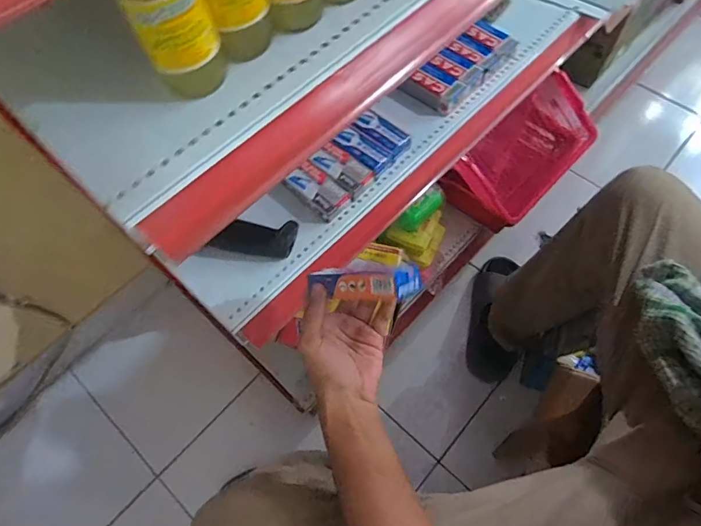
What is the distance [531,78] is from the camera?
0.727m

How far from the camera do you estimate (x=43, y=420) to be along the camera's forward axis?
941 millimetres

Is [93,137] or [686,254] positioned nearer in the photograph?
[93,137]

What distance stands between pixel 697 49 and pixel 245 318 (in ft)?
5.395

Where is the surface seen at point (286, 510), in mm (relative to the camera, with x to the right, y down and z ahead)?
(-57, 222, 381)

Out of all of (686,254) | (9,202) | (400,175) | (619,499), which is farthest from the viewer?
(9,202)

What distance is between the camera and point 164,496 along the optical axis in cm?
85.5

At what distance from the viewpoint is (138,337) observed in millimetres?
1028

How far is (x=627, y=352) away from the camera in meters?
0.481

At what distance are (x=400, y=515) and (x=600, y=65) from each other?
1.213 m

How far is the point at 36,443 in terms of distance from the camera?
0.907 metres

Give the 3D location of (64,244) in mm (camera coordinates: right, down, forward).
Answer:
(-495, -30, 764)

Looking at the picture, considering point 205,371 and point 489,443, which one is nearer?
point 489,443

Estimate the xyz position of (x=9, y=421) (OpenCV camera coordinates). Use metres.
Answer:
(-0.761, 0.355, 0.972)

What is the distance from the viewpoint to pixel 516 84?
722 mm

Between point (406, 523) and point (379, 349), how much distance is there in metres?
0.153

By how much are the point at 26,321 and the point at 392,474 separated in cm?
81.6

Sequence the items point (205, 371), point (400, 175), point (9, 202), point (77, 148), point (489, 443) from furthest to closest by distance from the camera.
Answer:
point (205, 371) → point (489, 443) → point (9, 202) → point (400, 175) → point (77, 148)

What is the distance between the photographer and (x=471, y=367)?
0.983 metres

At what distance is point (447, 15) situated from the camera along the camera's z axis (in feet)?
1.369

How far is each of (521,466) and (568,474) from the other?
457mm

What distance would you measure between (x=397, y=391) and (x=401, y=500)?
61.8 centimetres

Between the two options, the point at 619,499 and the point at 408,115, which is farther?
the point at 408,115
